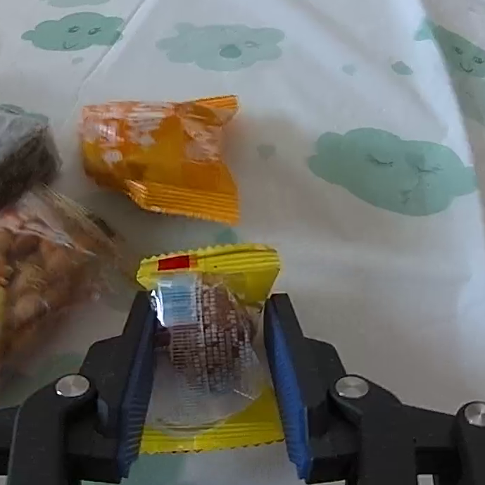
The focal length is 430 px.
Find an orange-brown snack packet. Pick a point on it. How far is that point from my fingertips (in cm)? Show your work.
Where the fingertips would meet: pixel (213, 308), depth: about 12.9 cm
Orange-brown snack packet: pixel (149, 151), depth: about 13.0 cm
Ahead = object depth - fingertip depth = 13.0 - 12.9 = 0.1 cm
Right of the fingertips: about -1.9 cm
Down from the fingertips: about -4.8 cm
Straight-line distance = sqrt(ahead^2 + right^2 + down^2) = sqrt(0.1^2 + (-1.9)^2 + (-4.8)^2) = 5.2 cm
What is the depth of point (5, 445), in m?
0.06
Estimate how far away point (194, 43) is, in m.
0.22
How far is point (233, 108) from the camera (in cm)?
17.5
